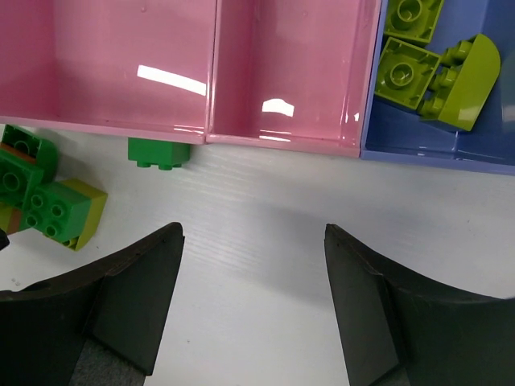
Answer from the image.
**Question:** To tap the dark green lego @ (165, 154) on the edge farthest from the gripper, which edge should the gripper aim for, left or right as seen by the camera?
**Answer:** left

**Question:** Drag the dark green lego @ (165, 154) horizontally toward the nearest side edge of the frame. Which of its sides is at the back, left or right?
**Answer:** right

